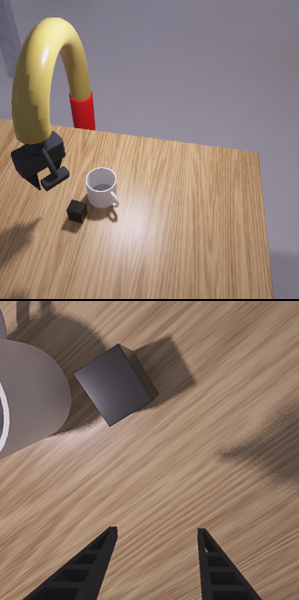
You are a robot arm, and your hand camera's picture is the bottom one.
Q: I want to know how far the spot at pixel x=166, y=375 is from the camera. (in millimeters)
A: 215 mm
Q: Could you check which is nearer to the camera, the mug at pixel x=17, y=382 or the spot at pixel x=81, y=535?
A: The mug at pixel x=17, y=382
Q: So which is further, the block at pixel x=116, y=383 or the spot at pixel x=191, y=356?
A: The spot at pixel x=191, y=356
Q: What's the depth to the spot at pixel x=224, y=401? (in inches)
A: 8.5 in
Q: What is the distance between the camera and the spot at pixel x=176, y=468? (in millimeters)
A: 241 mm
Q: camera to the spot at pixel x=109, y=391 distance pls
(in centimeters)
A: 17.1 cm
